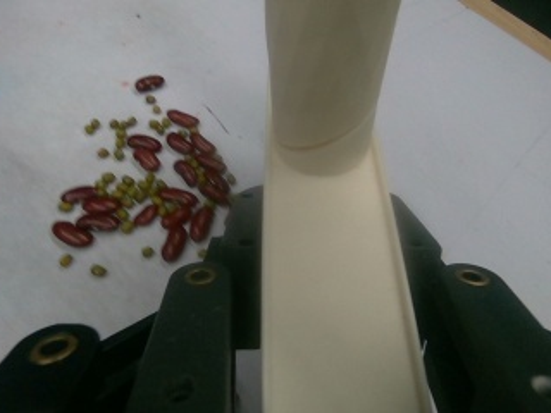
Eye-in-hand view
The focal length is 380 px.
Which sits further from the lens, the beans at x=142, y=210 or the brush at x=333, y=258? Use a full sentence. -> In terms of distance to the camera, between the brush at x=333, y=258 and the beans at x=142, y=210 the larger belongs to the beans.
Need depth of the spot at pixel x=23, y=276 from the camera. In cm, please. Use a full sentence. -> The distance from the camera to the spot at pixel x=23, y=276 is 13.9 cm.
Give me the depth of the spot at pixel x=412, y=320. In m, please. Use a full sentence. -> The camera sees the spot at pixel x=412, y=320 at a depth of 0.069 m.
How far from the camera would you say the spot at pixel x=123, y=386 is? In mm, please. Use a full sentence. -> From the lens, the spot at pixel x=123, y=386 is about 64 mm away.
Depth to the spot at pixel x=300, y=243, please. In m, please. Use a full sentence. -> The distance between the lens and the spot at pixel x=300, y=243 is 0.081 m.
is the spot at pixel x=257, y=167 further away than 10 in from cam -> no
